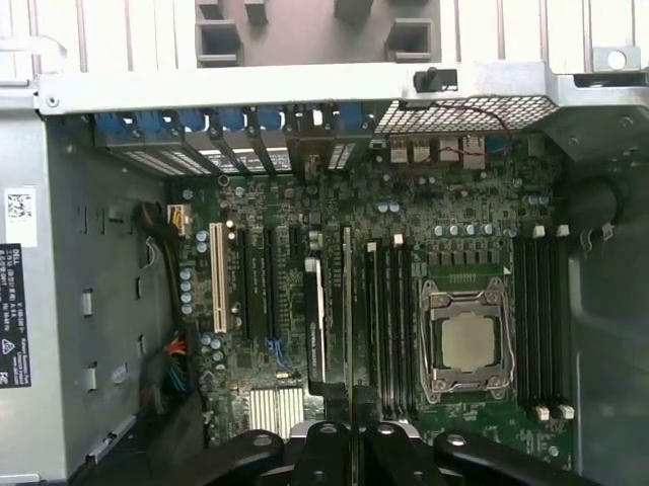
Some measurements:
How far from the camera would you say the surface at 77,164 is in mm? A rough figure will do. Return JSON.
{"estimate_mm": 198}
Of the surface at 375,401 and the surface at 391,135, which lies nearer to the camera? Return JSON.
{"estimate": "surface at 375,401"}
Guess how far the surface at 245,195 is from the lens. Report lengths in mm. A rough figure will do. Return JSON.
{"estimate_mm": 325}
